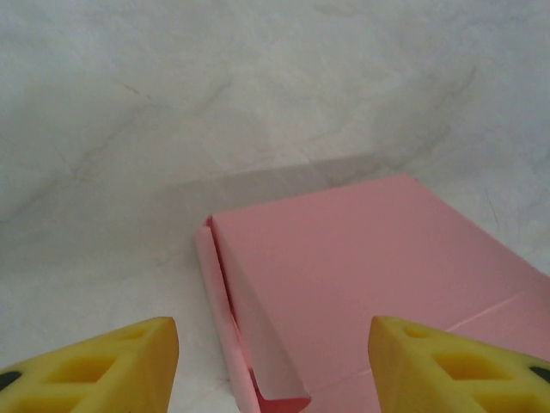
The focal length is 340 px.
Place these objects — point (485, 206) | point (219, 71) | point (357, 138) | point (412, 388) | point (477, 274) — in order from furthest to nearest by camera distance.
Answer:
point (485, 206)
point (357, 138)
point (219, 71)
point (477, 274)
point (412, 388)

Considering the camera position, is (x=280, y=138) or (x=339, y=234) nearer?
(x=339, y=234)

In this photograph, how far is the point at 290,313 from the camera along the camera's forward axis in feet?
0.451

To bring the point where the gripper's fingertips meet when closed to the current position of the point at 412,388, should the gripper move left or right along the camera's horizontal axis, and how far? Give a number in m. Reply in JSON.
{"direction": "right", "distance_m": 0.028}

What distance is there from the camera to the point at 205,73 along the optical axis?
0.798 feet

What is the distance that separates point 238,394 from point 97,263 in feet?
0.352

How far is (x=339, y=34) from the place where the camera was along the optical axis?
11.78 inches

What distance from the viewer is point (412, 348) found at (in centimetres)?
7.1

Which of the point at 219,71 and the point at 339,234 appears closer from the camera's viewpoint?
the point at 339,234

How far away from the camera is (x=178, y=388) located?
0.191 m

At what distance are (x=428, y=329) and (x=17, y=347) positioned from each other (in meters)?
0.193

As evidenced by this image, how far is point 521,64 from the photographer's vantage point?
1.289 ft

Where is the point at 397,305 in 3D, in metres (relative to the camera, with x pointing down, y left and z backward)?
(0.043, -0.056, -0.148)

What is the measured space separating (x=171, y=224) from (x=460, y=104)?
0.305 metres

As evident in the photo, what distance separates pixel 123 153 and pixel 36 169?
0.156ft

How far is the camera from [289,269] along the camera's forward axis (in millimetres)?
155

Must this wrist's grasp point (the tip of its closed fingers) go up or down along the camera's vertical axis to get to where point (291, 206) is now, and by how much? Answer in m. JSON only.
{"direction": "up", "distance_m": 0.036}

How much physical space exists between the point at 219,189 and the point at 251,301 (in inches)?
3.88

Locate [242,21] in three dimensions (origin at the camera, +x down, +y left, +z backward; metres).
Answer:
(-0.148, 0.022, -0.265)

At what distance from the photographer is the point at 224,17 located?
0.854ft

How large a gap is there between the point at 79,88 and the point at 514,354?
0.244 meters

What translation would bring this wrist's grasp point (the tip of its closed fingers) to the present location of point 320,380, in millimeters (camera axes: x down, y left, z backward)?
(26, -17, -25)

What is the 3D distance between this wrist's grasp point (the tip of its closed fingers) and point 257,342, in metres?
0.062

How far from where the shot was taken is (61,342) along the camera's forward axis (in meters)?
0.176

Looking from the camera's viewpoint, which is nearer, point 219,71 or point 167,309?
point 167,309

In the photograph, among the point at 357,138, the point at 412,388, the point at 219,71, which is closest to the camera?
the point at 412,388

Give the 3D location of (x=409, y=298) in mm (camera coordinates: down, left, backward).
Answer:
(41, -63, -152)
